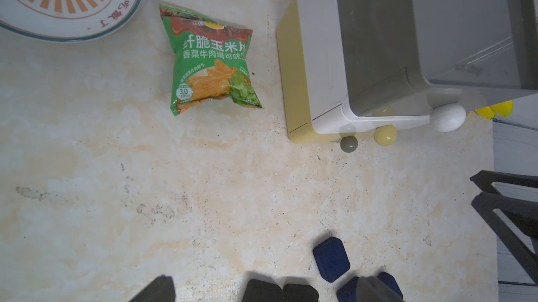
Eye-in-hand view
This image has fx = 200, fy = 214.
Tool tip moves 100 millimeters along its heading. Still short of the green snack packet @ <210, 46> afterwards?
yes
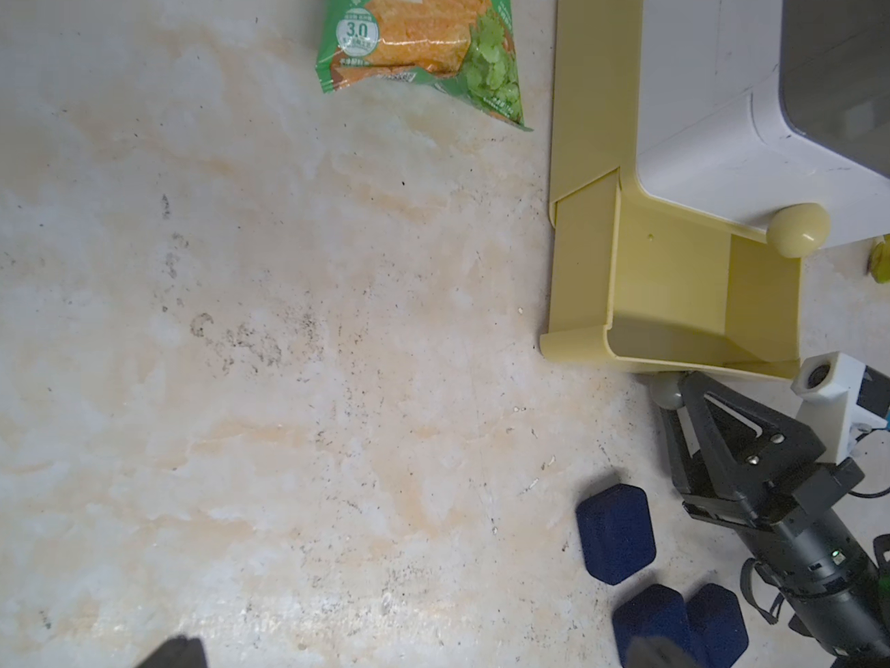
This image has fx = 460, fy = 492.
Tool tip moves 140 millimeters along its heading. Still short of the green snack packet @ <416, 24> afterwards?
yes
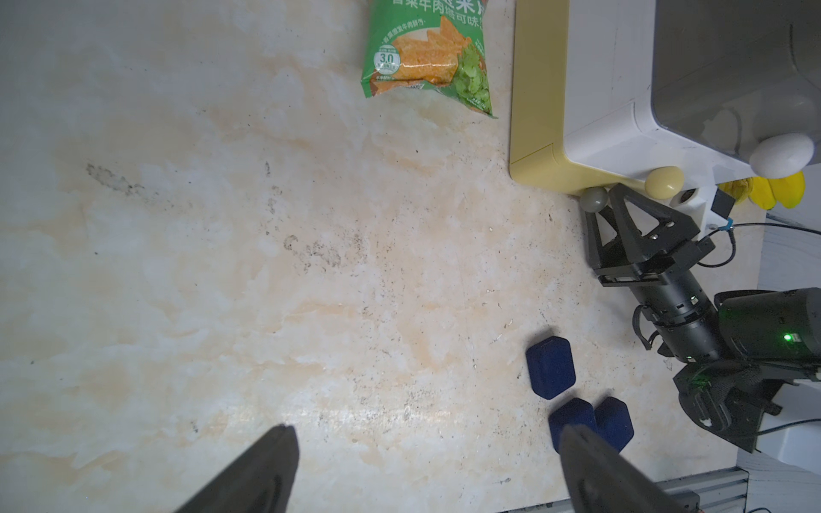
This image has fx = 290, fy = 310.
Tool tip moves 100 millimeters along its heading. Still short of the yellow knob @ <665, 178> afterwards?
yes
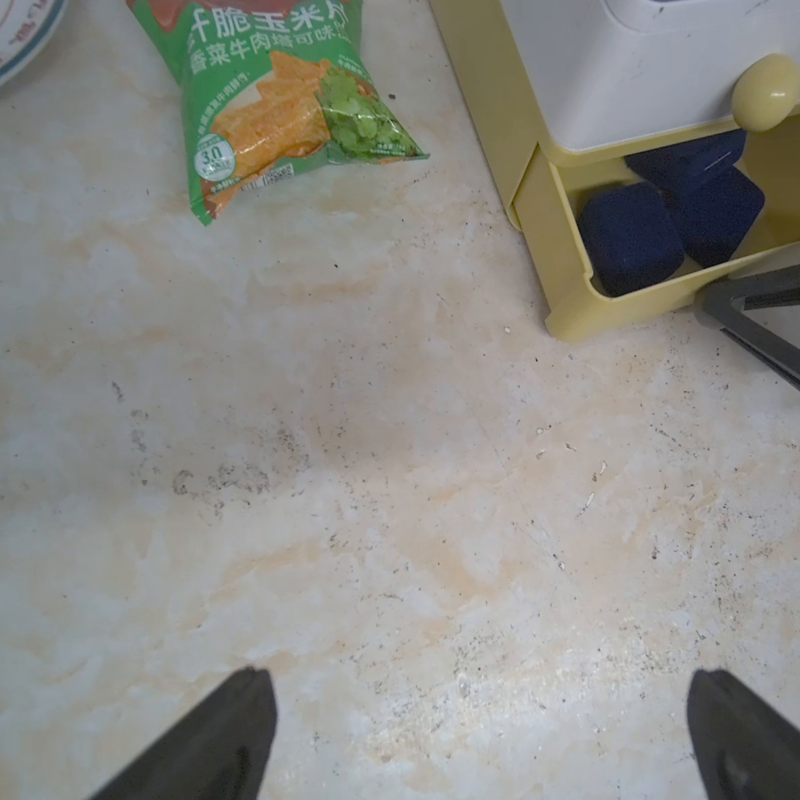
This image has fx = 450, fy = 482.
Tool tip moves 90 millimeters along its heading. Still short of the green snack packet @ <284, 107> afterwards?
yes
